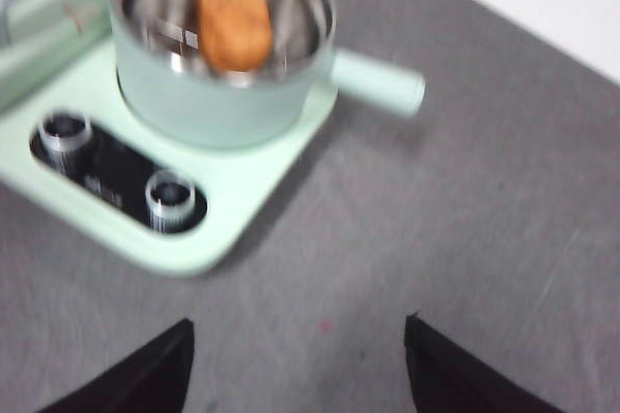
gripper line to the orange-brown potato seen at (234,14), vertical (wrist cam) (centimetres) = up: 8.9
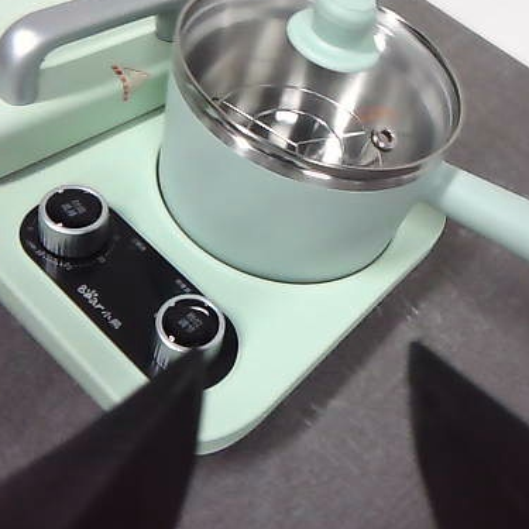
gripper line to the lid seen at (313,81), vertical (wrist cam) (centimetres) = up: 1.6
